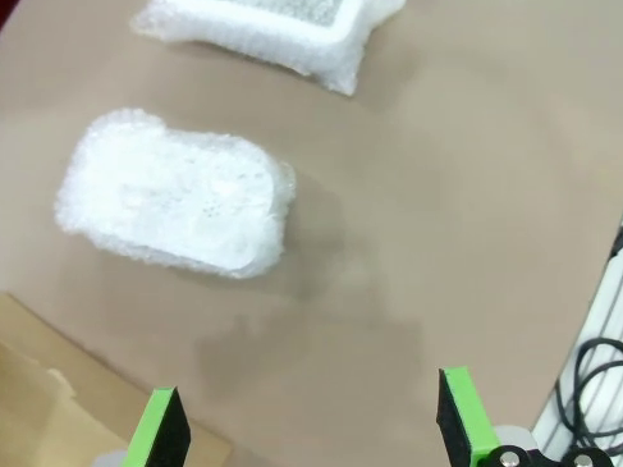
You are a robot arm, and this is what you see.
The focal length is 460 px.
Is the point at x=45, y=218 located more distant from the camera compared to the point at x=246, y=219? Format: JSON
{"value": true}

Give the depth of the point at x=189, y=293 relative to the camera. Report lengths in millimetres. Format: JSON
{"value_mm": 339}

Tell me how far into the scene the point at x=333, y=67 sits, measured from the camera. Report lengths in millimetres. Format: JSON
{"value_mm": 310}

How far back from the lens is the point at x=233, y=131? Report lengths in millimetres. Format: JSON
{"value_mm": 346}

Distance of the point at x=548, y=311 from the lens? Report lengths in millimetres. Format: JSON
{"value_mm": 326}

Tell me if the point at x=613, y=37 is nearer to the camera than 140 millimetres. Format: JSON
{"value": false}

